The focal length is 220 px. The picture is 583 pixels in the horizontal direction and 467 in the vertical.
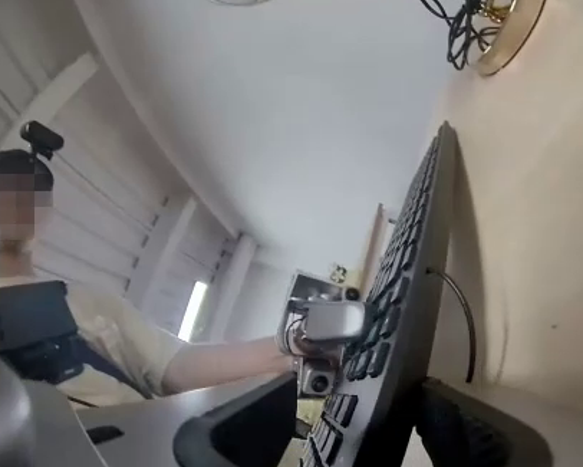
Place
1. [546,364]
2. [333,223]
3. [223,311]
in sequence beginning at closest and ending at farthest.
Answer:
[546,364] < [333,223] < [223,311]

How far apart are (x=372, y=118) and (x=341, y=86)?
0.756ft

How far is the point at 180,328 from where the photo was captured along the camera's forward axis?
201.0cm

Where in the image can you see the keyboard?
(398, 298)

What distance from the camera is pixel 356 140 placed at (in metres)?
1.202

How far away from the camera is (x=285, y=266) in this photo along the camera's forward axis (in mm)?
3632

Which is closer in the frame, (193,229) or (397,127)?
(397,127)

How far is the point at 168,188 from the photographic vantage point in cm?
239.3

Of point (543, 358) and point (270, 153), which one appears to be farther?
point (270, 153)

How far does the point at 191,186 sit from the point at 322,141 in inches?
58.38

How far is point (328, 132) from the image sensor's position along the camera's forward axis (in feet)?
4.059

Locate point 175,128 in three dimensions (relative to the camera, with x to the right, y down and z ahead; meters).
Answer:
(-0.923, -0.809, 1.643)

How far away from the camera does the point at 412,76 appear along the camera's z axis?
76.1 centimetres

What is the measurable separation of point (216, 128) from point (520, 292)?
1.773 metres

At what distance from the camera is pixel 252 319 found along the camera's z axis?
3.408m

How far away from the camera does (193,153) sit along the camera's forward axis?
6.140ft

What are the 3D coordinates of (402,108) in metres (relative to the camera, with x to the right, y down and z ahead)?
(0.504, -0.639, 0.914)

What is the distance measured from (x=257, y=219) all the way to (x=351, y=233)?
1.123 meters
